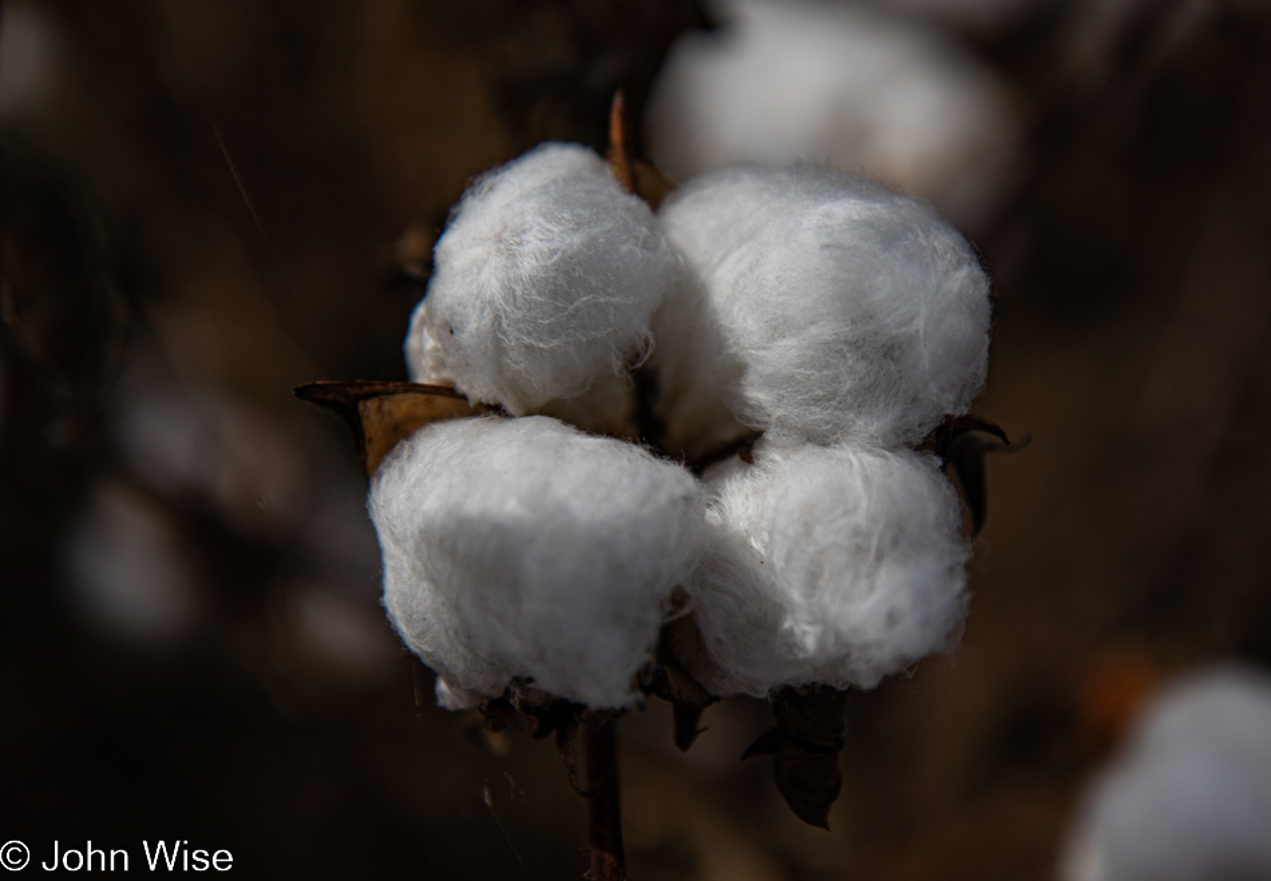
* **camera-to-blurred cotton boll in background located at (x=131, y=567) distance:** 246mm.
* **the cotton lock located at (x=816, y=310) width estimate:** 33mm.
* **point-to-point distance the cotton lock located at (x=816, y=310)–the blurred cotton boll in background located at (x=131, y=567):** 216mm.
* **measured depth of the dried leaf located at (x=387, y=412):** 106mm.
